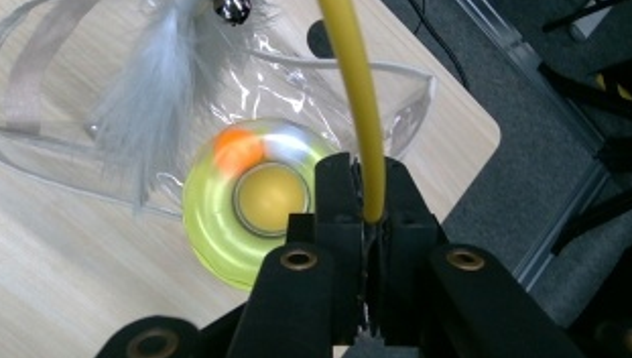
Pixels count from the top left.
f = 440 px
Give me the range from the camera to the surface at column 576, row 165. Roughly 1409 millimetres from the viewpoint.
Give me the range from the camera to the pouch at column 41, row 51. Roughly 348 millimetres from the viewpoint.
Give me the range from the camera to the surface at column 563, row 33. Roughly 1403 millimetres from the viewpoint.
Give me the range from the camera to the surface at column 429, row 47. Roughly 1281 millimetres from the viewpoint.
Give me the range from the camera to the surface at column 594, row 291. Roughly 1419 millimetres from the viewpoint.
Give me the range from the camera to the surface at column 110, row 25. Roughly 441 millimetres from the viewpoint.
